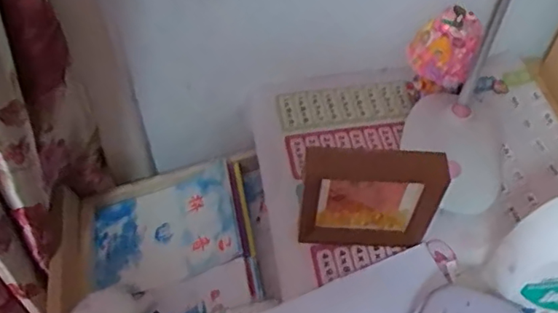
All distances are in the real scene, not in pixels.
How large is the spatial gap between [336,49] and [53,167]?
1.189 ft

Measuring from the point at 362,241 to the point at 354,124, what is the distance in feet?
0.516

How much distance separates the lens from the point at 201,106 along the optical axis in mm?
700

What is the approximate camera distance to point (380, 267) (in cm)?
51.4

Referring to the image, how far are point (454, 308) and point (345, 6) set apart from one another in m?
0.361

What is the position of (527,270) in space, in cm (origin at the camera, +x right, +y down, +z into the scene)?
(19.1, 8.8, 41.5)

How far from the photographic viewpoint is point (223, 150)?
0.751m

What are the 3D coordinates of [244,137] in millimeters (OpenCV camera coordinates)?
(-48, -27, 742)

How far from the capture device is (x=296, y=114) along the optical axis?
62.8 cm

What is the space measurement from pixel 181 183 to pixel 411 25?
0.344 meters

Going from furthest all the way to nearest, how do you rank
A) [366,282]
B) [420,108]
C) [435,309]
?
[420,108] → [366,282] → [435,309]

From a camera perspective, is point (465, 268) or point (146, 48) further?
point (146, 48)

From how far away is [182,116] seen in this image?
706 millimetres

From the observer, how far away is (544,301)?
44.8cm

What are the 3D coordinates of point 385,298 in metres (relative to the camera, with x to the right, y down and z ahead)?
(0.098, 0.131, 0.498)

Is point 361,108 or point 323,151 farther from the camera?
point 361,108

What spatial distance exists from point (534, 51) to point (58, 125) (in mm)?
577

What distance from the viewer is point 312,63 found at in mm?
688

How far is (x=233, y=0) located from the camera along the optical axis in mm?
588

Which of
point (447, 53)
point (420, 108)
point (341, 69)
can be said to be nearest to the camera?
point (447, 53)

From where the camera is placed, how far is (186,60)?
64.4 centimetres

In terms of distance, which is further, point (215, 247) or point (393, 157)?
point (215, 247)

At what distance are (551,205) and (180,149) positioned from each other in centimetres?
47.7
